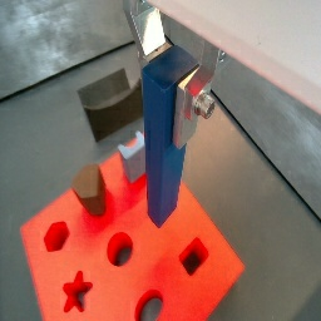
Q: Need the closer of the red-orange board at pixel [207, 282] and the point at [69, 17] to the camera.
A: red-orange board at pixel [207, 282]
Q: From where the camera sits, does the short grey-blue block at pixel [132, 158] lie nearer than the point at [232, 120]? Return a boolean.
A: True
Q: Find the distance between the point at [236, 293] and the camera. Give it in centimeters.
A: 28.5
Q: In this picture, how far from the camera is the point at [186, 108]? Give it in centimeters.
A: 11.8
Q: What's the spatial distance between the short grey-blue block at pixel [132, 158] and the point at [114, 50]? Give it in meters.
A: 0.396
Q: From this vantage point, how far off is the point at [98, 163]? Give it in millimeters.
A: 401
